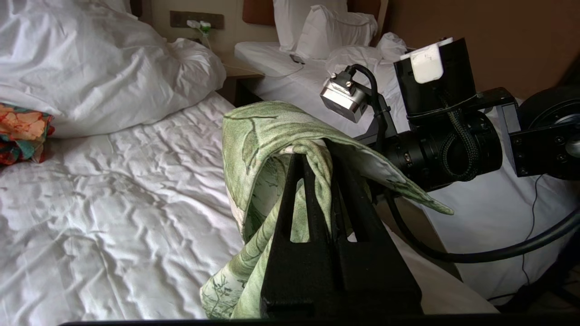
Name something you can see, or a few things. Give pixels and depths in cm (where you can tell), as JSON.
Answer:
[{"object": "green leaf-print shirt", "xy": [258, 131]}, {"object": "bed", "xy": [113, 189], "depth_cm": 66.9}, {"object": "orange floral garment", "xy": [18, 131], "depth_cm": 66.0}, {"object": "white duvet", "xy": [104, 68], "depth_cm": 80.1}]

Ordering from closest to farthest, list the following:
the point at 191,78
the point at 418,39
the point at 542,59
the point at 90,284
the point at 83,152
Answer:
the point at 90,284
the point at 83,152
the point at 191,78
the point at 542,59
the point at 418,39

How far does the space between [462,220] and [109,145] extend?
3.882 feet

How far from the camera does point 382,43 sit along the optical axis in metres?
1.672

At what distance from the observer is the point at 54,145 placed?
0.764 m

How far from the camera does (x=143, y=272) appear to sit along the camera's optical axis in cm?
52.1

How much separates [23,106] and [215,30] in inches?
55.48

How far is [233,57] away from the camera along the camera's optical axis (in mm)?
1973

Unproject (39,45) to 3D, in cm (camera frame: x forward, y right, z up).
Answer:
(72.6, -62.0, 31.0)

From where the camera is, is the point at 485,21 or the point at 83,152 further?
the point at 485,21

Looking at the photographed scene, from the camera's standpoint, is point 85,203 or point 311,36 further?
point 311,36

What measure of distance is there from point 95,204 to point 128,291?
0.237m

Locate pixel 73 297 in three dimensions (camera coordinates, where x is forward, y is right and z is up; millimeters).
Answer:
(466, -343, -205)

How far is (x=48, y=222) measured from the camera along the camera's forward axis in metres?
0.571

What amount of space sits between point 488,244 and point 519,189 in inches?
8.43

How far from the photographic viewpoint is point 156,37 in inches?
39.60

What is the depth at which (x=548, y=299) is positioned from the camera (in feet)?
4.352

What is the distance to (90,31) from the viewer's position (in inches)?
31.00
